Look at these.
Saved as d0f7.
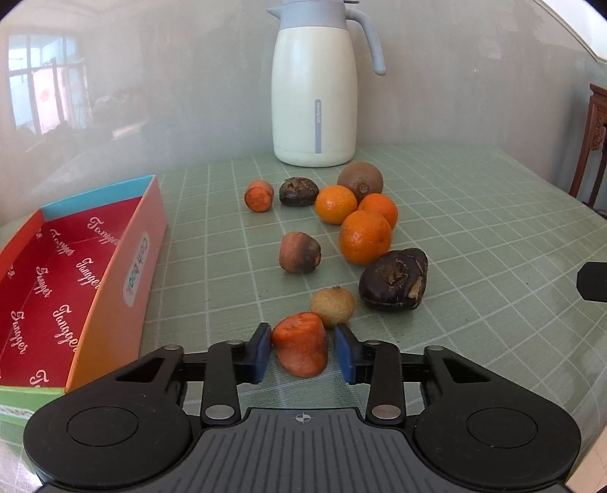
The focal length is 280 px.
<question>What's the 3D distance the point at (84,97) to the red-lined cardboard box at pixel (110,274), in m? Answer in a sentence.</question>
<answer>distance from the point at (84,97) to the red-lined cardboard box at pixel (110,274) is roughly 0.45 m</answer>
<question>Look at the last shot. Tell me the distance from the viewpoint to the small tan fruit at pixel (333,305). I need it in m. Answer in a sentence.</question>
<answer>The photo places the small tan fruit at pixel (333,305) at a depth of 0.17 m.</answer>
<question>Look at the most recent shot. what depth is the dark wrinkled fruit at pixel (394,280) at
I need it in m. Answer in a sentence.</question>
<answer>The dark wrinkled fruit at pixel (394,280) lies at roughly 0.18 m from the camera.</answer>
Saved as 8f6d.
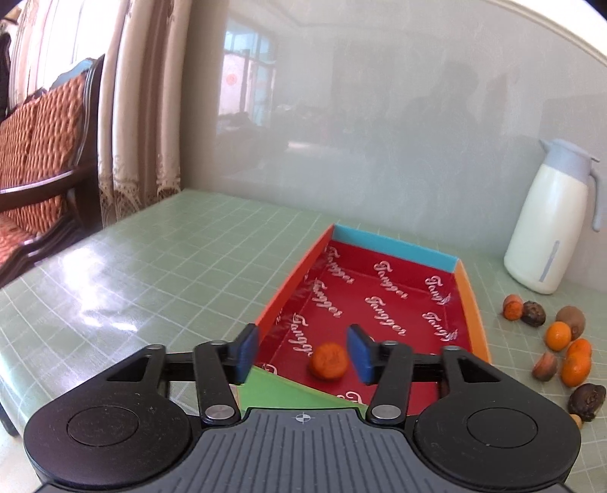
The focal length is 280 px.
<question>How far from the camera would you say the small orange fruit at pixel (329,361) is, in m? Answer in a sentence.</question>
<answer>Seen from the camera, the small orange fruit at pixel (329,361) lies at a depth of 0.21 m.</answer>
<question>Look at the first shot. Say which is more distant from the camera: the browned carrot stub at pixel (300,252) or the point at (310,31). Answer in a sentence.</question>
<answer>Of the browned carrot stub at pixel (300,252) and the point at (310,31), the one farther from the camera is the point at (310,31).</answer>
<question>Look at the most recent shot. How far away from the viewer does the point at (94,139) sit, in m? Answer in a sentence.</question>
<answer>Measured from the camera, the point at (94,139) is 0.55 m away.</answer>
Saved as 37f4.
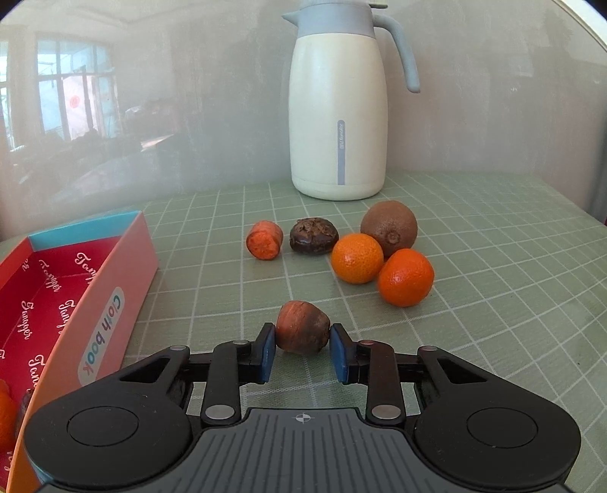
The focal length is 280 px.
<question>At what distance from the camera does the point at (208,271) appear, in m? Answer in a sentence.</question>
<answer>The camera is separated from the point at (208,271) by 0.24 m.</answer>
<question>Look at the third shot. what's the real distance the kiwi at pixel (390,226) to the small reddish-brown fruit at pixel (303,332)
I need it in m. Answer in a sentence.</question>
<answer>The 3D distance between the kiwi at pixel (390,226) and the small reddish-brown fruit at pixel (303,332) comes to 0.13 m.</answer>
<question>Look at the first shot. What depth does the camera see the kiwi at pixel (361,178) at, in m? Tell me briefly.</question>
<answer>The kiwi at pixel (361,178) sits 0.28 m from the camera.</answer>
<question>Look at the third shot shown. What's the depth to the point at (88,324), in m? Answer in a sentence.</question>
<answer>The point at (88,324) has a depth from the camera of 0.12 m.</answer>
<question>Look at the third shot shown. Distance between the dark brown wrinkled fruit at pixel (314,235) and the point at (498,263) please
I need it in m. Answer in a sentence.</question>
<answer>The vector from the dark brown wrinkled fruit at pixel (314,235) to the point at (498,263) has a length of 0.18 m.</answer>
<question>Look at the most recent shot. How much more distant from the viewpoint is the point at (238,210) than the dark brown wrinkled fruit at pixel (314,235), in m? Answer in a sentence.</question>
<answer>Relative to the camera, the point at (238,210) is deeper than the dark brown wrinkled fruit at pixel (314,235) by 0.10 m.</answer>
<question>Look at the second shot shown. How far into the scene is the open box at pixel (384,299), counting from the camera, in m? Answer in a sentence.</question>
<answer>The distance from the camera to the open box at pixel (384,299) comes out to 0.32 m.</answer>
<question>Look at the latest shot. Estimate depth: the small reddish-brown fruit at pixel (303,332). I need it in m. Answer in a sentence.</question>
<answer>The camera depth at the small reddish-brown fruit at pixel (303,332) is 0.14 m.</answer>
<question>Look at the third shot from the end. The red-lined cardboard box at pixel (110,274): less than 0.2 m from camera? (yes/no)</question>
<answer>yes</answer>
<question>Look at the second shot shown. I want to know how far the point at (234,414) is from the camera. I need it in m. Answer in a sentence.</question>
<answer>From where the picture was taken, the point at (234,414) is about 0.06 m away.</answer>
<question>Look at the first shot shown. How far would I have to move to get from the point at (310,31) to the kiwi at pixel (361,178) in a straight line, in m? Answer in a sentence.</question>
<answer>The distance from the point at (310,31) to the kiwi at pixel (361,178) is 0.23 m.</answer>
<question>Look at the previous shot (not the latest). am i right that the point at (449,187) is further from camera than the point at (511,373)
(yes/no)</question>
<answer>yes</answer>
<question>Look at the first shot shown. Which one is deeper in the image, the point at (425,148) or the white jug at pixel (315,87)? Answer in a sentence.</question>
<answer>In terms of distance to the camera, between the white jug at pixel (315,87) and the point at (425,148) the larger belongs to the point at (425,148).</answer>
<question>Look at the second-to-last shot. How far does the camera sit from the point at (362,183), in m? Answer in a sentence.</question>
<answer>The z-distance from the camera to the point at (362,183) is 0.53 m.</answer>
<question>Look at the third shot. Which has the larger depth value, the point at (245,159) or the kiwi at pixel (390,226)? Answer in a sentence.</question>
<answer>Of the point at (245,159) and the kiwi at pixel (390,226), the more distant from the viewpoint is the point at (245,159).</answer>
